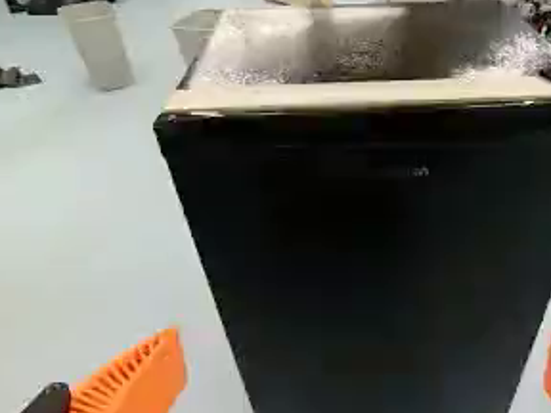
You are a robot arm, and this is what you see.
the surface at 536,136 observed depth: 431 millimeters
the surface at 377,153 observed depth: 464 millimeters
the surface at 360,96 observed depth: 483 millimeters
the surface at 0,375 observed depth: 1285 millimeters
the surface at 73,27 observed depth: 2591 millimeters
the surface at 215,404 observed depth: 1106 millimeters
